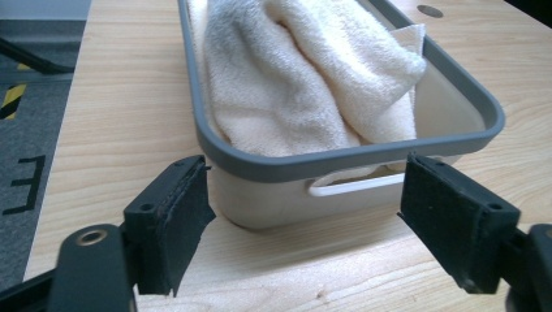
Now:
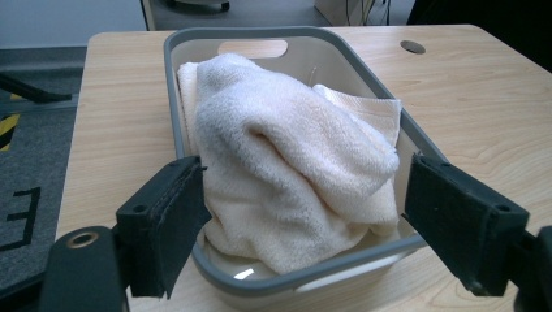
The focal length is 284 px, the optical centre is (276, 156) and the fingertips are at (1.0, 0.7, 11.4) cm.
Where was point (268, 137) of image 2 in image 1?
[287, 16]
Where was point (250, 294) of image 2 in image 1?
[263, 177]
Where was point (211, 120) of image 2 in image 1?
[224, 7]
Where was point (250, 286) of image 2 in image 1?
[263, 162]
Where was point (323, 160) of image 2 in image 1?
[344, 54]
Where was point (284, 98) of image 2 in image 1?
out of view
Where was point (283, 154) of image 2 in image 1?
[301, 42]
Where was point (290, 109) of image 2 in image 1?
out of view
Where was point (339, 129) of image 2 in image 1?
[362, 24]
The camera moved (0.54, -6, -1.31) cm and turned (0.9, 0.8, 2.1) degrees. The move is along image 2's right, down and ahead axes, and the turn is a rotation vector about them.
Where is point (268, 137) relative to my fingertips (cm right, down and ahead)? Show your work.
Same point in image 1: (287, 16)
Lens distortion: small
Corrected for the turn = (287, 16) rotated by (-0.9, -0.8, -2.1) degrees = (278, 21)
Parallax in y = 21 - 137 = -116 px
Pixels from centre = 21 - 156 = -135 px
Depth = (focal length * move down - pixels from centre * move ahead) / parallax = (284 * (-6) - (-135) * (-1.31)) / (-116) = (-1704 - 176.85) / (-116) = -1880.85 / (-116) = 16.2 cm
Right of the camera = (x - centre x) * depth / focal length = (268 - 276) * 16.2 / 284 = -0.5 cm
Down from the camera = (y - centre y) * depth / focal length = (137 - 156) * 16.2 / 284 = -1.1 cm
From the fingertips = (right, down, depth) - fingertips = (-0.5, -1.1, 16.2) - (1.0, 0.7, 11.4) = (-1.5, -1.8, 4.8) cm
Between the fingers? no
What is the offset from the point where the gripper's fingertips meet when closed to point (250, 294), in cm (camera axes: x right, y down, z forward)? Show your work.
Same point in image 1: (263, 177)
Lens distortion: small
Corrected for the turn = (263, 177) rotated by (-0.9, -0.8, -2.1) degrees = (260, 182)
Parallax in y = 182 - 294 = -112 px
Pixels from centre = 182 - 156 = 26 px
Depth = (focal length * move down - pixels from centre * move ahead) / parallax = (284 * (-6) - 26 * (-1.31)) / (-112) = (-1704 - (-34.06)) / (-112) = -1669.94 / (-112) = 14.9 cm
Right of the camera = (x - centre x) * depth / focal length = (250 - 276) * 14.9 / 284 = -1.4 cm
Down from the camera = (y - centre y) * depth / focal length = (294 - 156) * 14.9 / 284 = 7.2 cm
From the fingertips = (right, down, depth) - fingertips = (-1.4, 7.2, 14.9) - (1.0, 0.7, 11.4) = (-2.4, 6.5, 3.5) cm
Between the fingers? no
